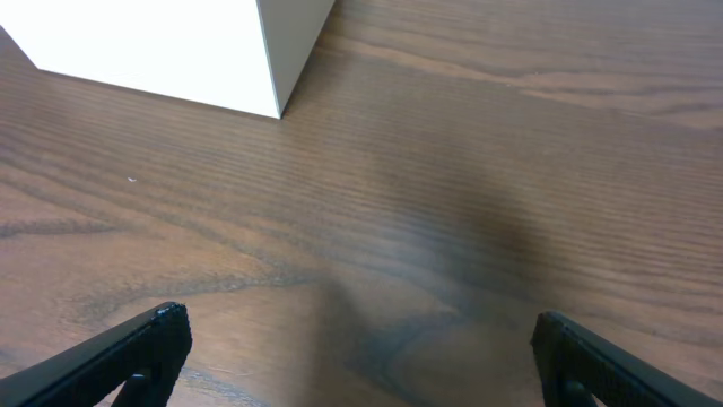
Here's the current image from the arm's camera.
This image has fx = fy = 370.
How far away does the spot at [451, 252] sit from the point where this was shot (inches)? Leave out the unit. 8.2
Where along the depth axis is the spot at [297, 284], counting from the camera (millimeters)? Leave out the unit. 195
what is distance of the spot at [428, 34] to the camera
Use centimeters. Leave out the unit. 31.1
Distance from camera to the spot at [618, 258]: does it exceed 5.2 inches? Yes.
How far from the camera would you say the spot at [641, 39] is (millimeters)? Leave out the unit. 322
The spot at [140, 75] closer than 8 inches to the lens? No.
